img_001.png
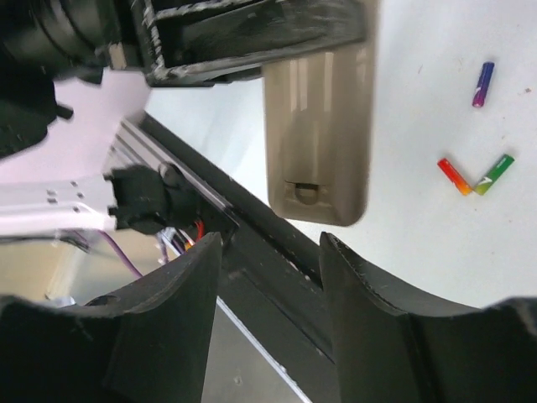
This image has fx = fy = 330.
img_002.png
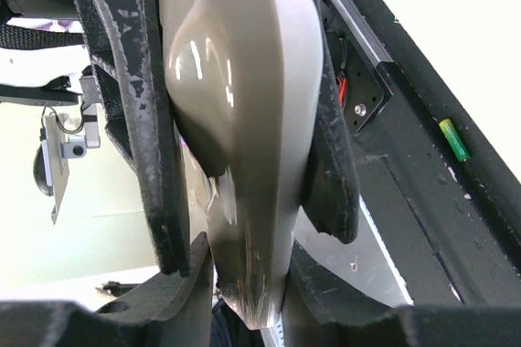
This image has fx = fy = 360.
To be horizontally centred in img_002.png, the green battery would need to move left.
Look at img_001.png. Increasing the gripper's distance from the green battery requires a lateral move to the left.
